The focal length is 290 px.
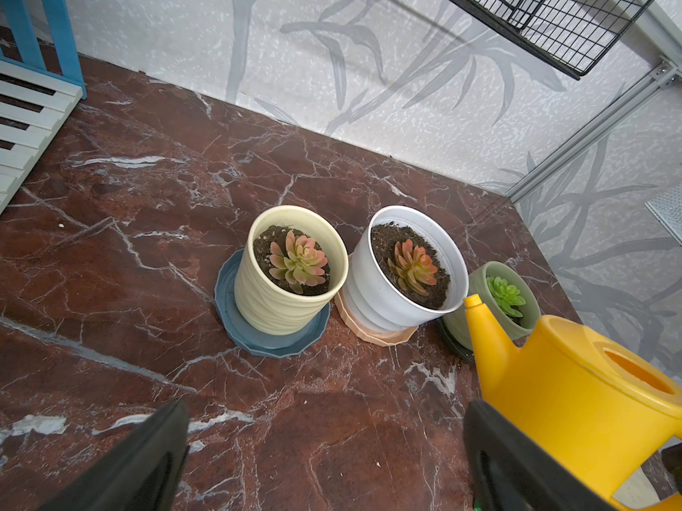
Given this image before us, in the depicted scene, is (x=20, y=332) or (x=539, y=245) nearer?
(x=20, y=332)

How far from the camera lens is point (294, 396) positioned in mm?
301

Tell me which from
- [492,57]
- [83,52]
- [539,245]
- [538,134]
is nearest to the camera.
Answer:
[83,52]

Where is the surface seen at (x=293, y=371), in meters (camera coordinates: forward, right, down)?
(0.314, -0.053, 0.120)

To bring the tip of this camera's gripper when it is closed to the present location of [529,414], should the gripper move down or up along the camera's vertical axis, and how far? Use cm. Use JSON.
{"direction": "down", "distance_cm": 6.7}

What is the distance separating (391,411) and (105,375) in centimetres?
29.6

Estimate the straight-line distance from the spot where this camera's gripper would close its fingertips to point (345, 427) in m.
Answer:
0.248

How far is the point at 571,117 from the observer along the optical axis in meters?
0.723

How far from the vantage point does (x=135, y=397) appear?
23.8 centimetres

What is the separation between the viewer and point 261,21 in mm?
444

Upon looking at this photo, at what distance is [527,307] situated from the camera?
43.7 cm

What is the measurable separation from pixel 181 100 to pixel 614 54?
0.842 meters

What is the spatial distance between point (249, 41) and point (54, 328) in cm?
46.1

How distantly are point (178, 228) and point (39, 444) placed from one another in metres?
0.213

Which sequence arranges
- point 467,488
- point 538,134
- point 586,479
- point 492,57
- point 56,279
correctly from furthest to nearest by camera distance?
point 538,134
point 492,57
point 467,488
point 56,279
point 586,479

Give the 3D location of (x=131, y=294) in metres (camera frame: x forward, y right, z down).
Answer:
(0.275, -0.212, 0.037)

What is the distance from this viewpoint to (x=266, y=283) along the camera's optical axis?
24.0 centimetres

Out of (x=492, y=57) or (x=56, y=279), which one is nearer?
(x=56, y=279)

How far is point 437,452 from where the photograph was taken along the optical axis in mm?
346

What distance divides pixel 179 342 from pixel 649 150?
3.140 ft

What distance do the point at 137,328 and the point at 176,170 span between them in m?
0.209

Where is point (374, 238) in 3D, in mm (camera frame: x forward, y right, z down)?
(344, 38, -19)

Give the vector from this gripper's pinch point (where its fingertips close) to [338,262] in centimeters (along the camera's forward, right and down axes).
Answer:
(20.7, 0.2, -4.3)

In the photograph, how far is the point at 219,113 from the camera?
47.2 cm

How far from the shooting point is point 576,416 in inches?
8.39

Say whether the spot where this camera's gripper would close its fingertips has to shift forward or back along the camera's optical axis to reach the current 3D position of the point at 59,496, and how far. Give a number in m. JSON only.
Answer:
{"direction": "back", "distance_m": 0.040}

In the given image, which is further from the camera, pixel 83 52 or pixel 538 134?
pixel 538 134
